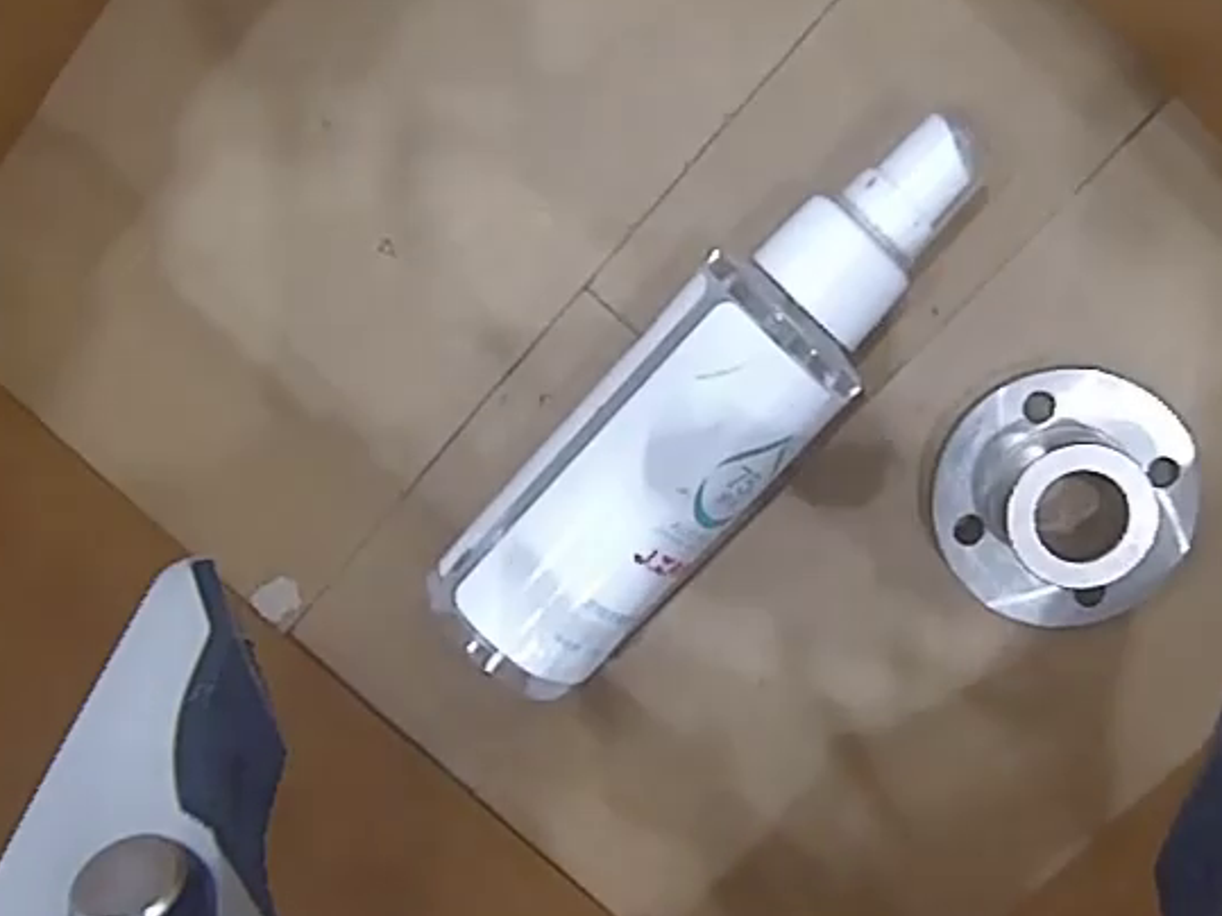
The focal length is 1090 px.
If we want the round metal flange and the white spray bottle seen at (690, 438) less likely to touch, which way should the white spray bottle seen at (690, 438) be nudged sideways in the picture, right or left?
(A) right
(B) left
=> (B)
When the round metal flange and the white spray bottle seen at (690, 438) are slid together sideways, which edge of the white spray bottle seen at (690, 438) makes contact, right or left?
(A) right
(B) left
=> (A)
